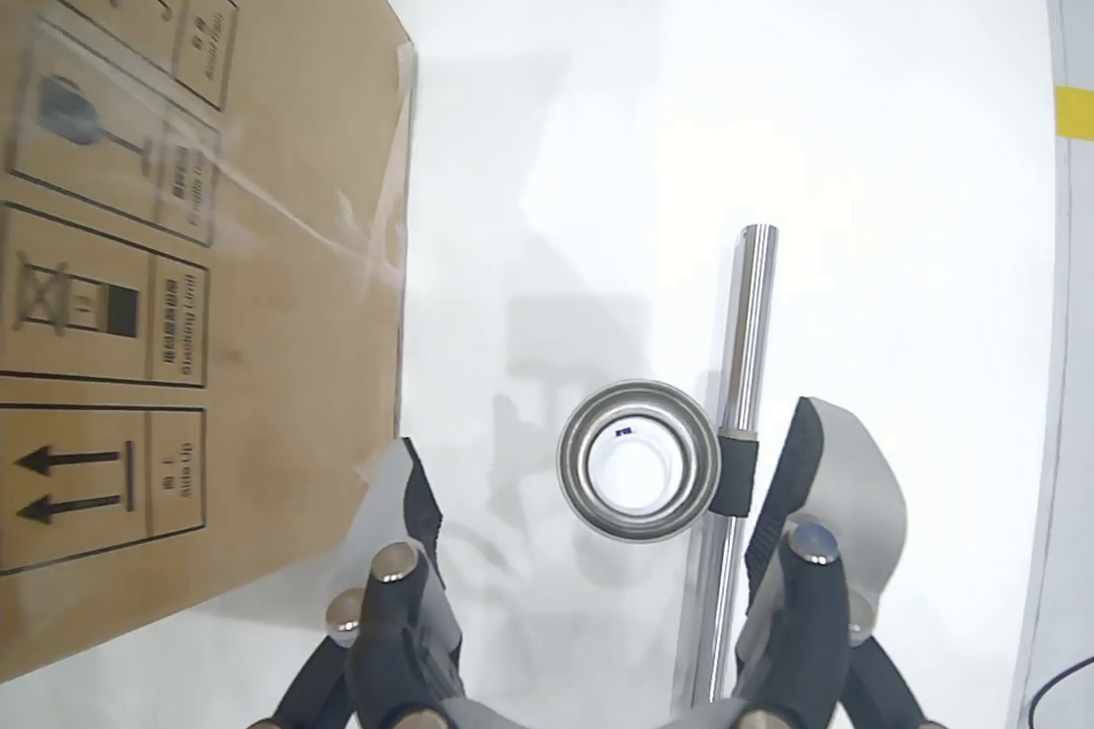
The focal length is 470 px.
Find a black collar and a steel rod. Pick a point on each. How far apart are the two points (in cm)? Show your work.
Black collar: pixel (737, 475), depth ≈ 19.6 cm
Steel rod: pixel (750, 326), depth ≈ 19.8 cm
Gap in the image plane ≈ 6.3 cm
Depth gap = 19.8 - 19.6 = 0.2 cm
Straight-line distance = sqrt(gap in the image plane^2 + depth gap^2) = sqrt(6.3^2 + 0.2^2) = 6.3 cm
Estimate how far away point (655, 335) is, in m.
0.22
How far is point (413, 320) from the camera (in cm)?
23.0
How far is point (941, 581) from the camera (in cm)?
20.3
